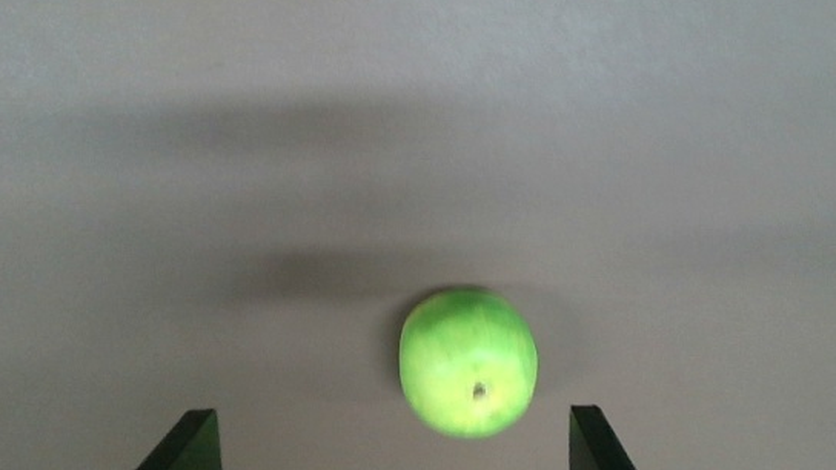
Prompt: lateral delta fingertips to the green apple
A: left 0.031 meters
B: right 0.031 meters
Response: B: right 0.031 meters

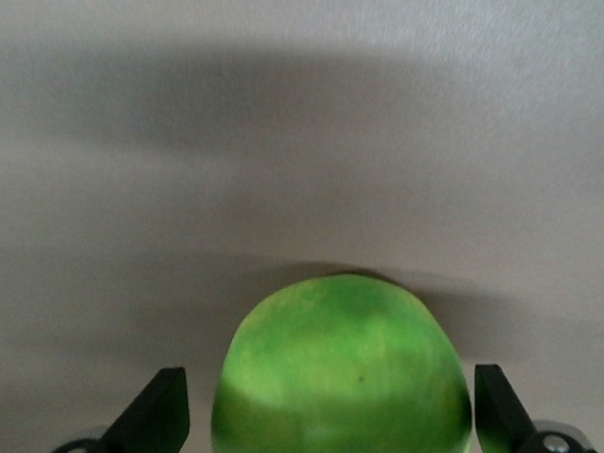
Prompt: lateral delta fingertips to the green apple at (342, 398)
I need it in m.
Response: Right 0.005 meters

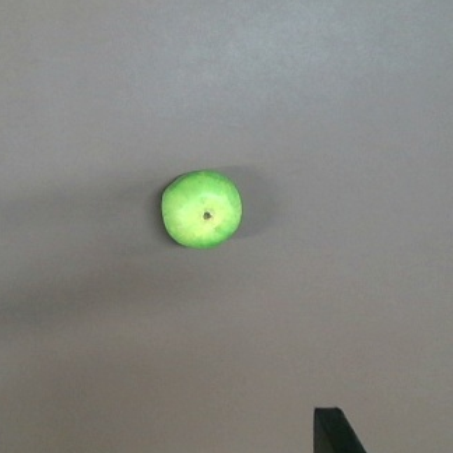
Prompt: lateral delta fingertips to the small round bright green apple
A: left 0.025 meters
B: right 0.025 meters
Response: B: right 0.025 meters

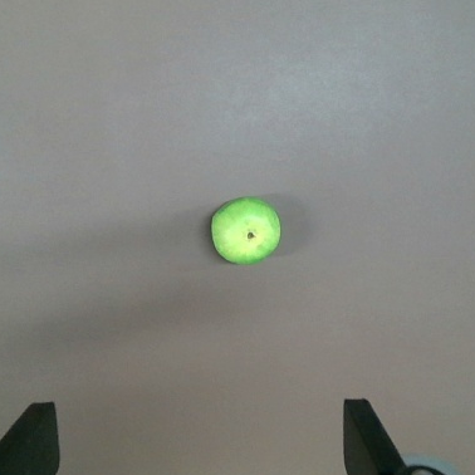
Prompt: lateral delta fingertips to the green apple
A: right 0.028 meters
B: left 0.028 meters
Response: A: right 0.028 meters

